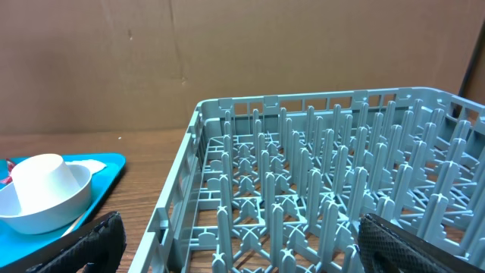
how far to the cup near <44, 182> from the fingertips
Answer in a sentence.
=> Right now, the cup near <44, 182> is 34.9 centimetres from the gripper tips.
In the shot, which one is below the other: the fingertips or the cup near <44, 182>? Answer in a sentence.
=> The fingertips appear below the cup near <44, 182> in the shot.
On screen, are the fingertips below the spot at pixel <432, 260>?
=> No.
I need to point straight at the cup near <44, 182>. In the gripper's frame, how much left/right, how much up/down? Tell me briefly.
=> It's 26.3 centimetres left and 12.0 centimetres down.
